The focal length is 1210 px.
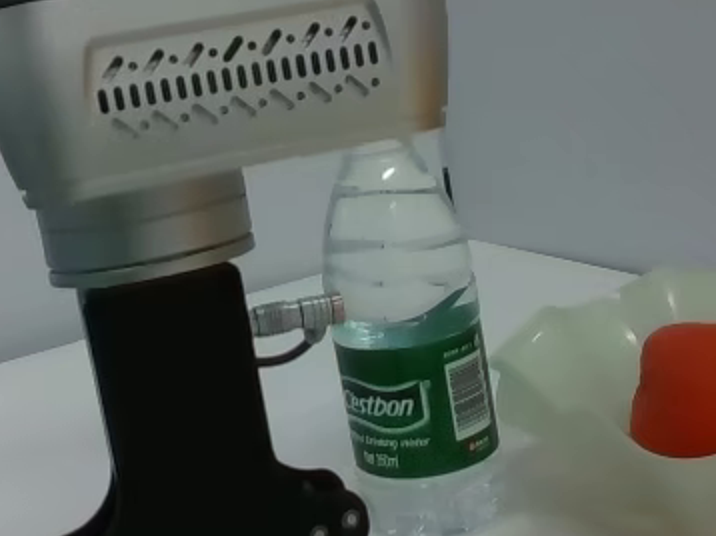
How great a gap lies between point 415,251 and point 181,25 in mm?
204

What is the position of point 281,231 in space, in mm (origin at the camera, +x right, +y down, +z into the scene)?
(-60, -29, 947)

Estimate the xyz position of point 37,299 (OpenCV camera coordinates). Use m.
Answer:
(-0.234, 0.023, 0.877)

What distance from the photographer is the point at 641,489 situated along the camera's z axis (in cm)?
42.8

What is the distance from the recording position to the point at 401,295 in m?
0.455

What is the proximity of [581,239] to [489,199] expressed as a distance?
0.358 ft

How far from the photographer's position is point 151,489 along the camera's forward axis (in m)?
0.302

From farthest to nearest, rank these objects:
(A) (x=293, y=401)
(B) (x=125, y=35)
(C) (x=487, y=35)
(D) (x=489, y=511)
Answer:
(C) (x=487, y=35) → (A) (x=293, y=401) → (D) (x=489, y=511) → (B) (x=125, y=35)

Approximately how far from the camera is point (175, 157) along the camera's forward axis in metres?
0.274

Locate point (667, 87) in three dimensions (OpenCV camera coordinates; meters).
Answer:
(0.187, -0.110, 0.744)

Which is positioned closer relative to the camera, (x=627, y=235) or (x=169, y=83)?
(x=169, y=83)

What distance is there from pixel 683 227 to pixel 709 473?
1.248 ft

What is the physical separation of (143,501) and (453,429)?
186 mm

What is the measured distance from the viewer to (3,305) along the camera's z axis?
2.845 ft

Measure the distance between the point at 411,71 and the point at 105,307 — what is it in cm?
9.4

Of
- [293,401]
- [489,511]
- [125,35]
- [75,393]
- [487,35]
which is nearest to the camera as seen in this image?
[125,35]

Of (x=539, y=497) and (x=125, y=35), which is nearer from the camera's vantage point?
(x=125, y=35)

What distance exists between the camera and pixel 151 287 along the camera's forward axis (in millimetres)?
293

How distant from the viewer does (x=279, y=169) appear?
0.938 meters

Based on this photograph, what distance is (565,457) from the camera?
45.1 cm

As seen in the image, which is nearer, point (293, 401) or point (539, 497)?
point (539, 497)

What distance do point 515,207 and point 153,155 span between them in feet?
2.198

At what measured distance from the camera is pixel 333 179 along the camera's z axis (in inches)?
37.69
